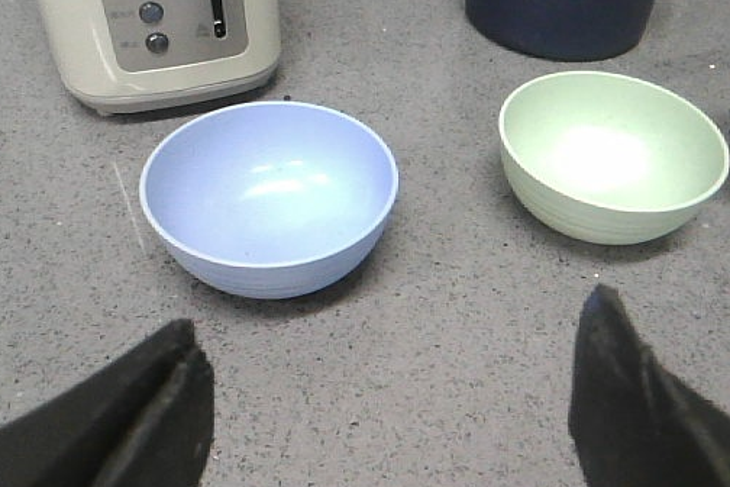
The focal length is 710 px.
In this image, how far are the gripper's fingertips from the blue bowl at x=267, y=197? Approximately 32.7 cm.
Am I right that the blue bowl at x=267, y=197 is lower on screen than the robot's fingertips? No.
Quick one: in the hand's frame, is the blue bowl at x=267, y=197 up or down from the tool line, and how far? 6.6 cm down.
